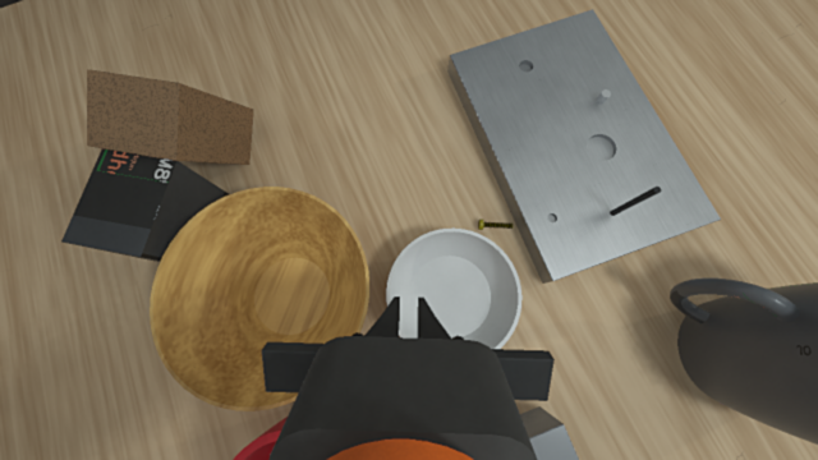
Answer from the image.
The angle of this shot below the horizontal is 76 degrees.
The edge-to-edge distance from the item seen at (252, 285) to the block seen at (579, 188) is 13.0 centimetres.
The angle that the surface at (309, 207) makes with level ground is 62 degrees.
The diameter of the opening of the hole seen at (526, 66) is 1.2 centimetres.
